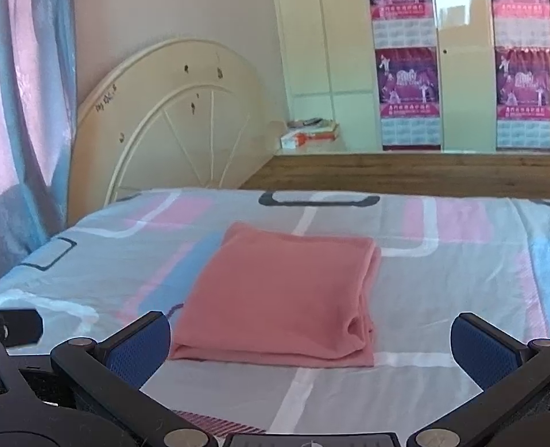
[request] Which one's further back, pixel [343, 139] or pixel [457, 74]?
[reply] pixel [343, 139]
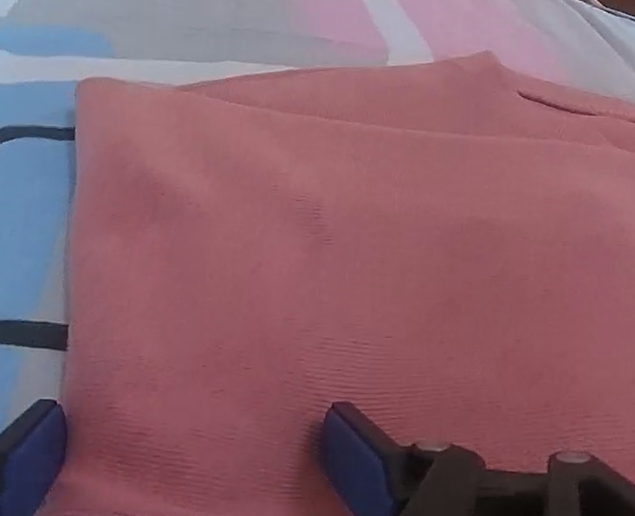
[request] Which one's further back, pixel [563, 168] or pixel [87, 203]?
[reply] pixel [563, 168]
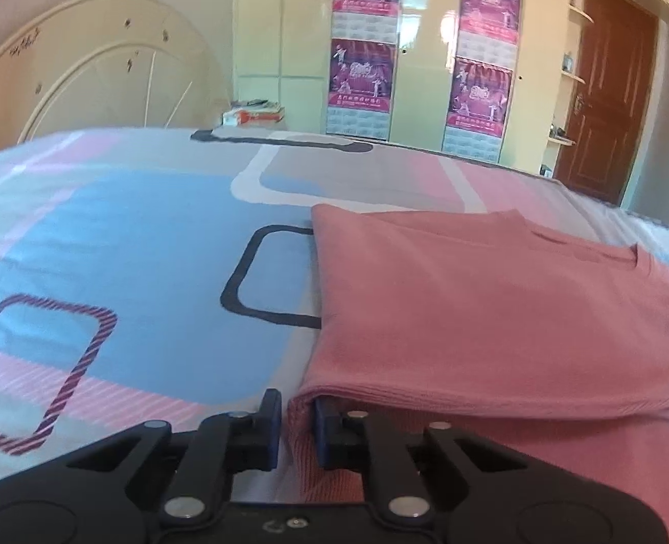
[request] Which one's further back, pixel [292, 377] or pixel [5, 167]?
[reply] pixel [5, 167]
